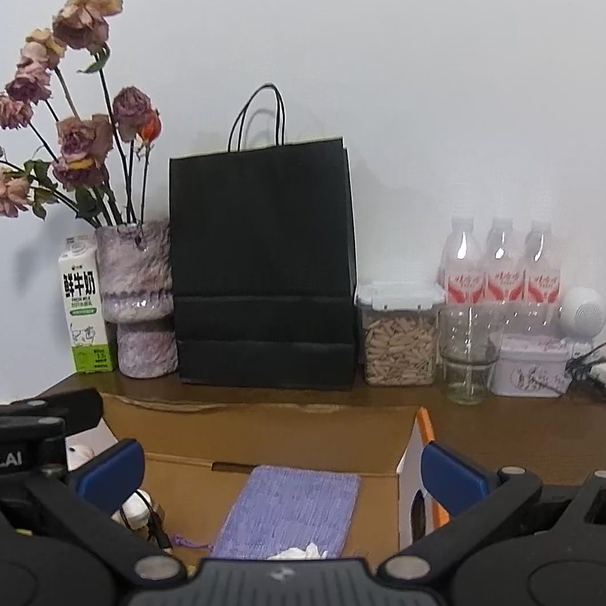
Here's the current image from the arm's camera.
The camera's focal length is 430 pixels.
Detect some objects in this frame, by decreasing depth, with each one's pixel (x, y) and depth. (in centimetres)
1. clear plastic bottle: [461, 275]; 55.4 cm
2. clear plastic bottle: [504, 268]; 54.8 cm
3. clear plastic food container: [399, 321]; 53.7 cm
4. clear plastic bottle: [542, 262]; 53.1 cm
5. clear drinking glass: [470, 339]; 51.8 cm
6. dried rose: [86, 172]; 48.6 cm
7. dried rose: [132, 107]; 46.1 cm
8. dried rose: [79, 140]; 45.4 cm
9. dried rose: [151, 129]; 43.1 cm
10. dried rose: [55, 50]; 43.1 cm
11. cardboard box: [200, 457]; 40.6 cm
12. dried rose: [31, 82]; 39.4 cm
13. purple cloth: [278, 509]; 32.8 cm

